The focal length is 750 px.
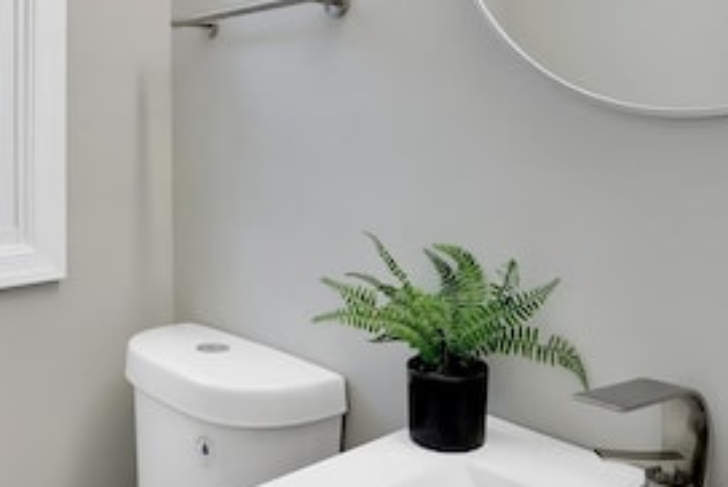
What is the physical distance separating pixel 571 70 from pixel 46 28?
0.97m

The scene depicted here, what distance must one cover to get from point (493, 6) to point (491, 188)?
0.79 feet

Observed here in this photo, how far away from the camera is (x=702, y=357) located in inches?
34.3

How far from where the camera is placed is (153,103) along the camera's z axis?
5.05ft

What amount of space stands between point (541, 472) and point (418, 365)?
0.18 meters

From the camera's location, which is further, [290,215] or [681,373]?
[290,215]

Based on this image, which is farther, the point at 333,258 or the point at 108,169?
the point at 108,169

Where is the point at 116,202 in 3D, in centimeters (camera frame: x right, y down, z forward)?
(-51, -9, 151)

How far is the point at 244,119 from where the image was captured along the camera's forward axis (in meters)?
1.39

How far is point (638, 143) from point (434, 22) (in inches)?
13.3

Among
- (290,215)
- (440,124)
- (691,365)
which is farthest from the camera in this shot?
(290,215)

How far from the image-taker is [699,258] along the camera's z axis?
2.81 feet

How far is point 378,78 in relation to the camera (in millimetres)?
1146

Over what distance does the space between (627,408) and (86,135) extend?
110cm

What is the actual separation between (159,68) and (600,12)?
3.20ft

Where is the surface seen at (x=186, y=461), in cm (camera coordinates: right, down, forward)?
(-30, 35, 127)

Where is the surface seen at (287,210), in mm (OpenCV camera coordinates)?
(-139, -66, 1329)

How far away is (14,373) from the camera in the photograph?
55.7 inches

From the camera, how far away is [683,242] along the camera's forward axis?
2.84ft

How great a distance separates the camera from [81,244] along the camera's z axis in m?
1.47

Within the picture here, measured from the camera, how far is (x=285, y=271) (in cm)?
135

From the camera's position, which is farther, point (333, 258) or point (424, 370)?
point (333, 258)

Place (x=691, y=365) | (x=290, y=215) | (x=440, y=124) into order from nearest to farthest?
1. (x=691, y=365)
2. (x=440, y=124)
3. (x=290, y=215)
